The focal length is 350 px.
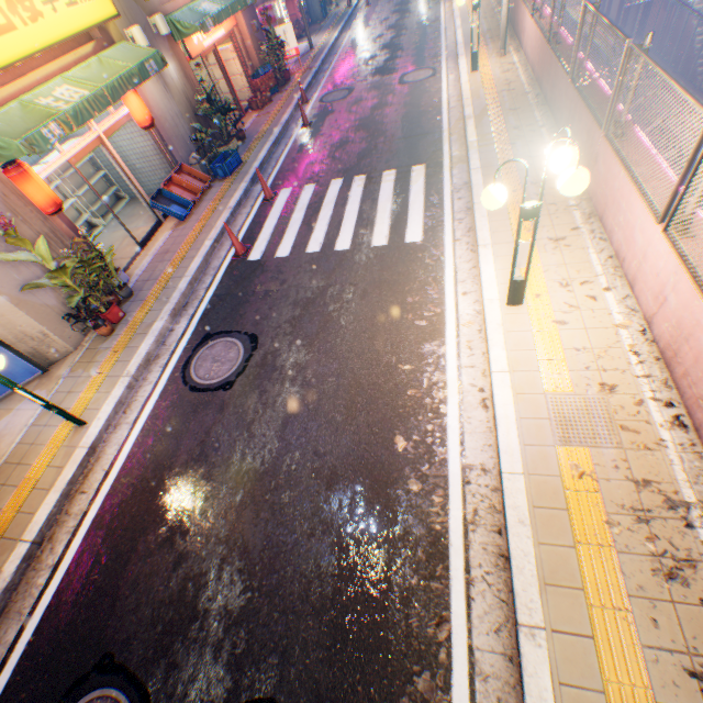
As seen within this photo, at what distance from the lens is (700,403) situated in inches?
144

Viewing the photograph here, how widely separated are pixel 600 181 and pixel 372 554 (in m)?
6.74

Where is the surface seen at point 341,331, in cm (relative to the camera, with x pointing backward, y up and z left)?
(-622, 36, 18)

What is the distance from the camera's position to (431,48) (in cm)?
1484

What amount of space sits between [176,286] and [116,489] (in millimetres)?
4490

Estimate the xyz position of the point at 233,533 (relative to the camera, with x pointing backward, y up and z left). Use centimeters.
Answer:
(-452, -234, 152)

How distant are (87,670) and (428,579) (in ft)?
13.1

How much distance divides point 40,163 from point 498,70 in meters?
13.9

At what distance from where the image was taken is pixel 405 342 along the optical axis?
18.8 ft

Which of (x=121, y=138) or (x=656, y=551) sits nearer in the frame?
(x=656, y=551)

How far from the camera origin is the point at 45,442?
6.02m

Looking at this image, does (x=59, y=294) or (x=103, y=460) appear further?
(x=59, y=294)

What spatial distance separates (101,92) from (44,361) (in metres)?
5.71

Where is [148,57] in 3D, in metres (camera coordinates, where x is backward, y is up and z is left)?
(-8.55, 7.15, 4.93)

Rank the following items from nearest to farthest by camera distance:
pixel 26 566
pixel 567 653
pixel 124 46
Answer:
pixel 567 653 < pixel 26 566 < pixel 124 46

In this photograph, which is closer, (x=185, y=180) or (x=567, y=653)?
(x=567, y=653)

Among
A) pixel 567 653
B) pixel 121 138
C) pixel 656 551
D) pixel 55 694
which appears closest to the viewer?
pixel 567 653

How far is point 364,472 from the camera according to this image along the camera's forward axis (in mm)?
4594

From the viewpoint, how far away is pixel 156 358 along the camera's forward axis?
695 cm

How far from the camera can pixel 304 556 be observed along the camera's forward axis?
416cm

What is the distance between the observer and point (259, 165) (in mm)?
11164

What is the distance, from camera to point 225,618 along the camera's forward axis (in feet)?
13.0

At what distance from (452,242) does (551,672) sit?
20.7 ft
